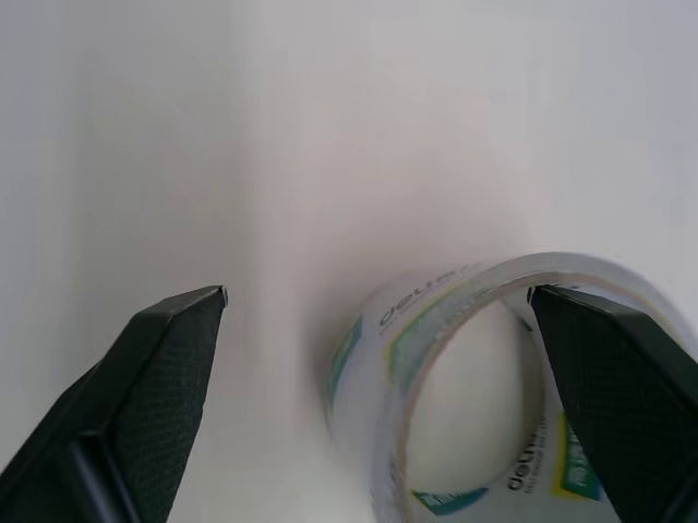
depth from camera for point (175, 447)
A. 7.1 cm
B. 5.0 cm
A.
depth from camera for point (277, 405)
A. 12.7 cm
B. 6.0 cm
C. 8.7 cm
A.
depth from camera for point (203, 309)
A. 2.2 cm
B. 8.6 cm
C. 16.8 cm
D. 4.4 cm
B.
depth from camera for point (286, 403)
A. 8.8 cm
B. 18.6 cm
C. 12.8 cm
C.
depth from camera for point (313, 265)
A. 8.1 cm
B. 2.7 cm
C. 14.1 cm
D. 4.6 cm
C.
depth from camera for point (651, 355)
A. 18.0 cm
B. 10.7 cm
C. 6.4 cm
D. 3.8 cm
C.
